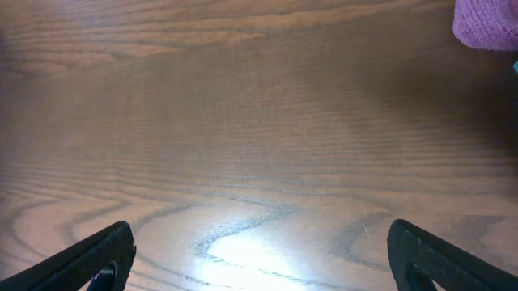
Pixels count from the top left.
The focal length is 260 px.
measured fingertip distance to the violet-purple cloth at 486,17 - 24.1 cm
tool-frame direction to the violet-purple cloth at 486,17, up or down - up
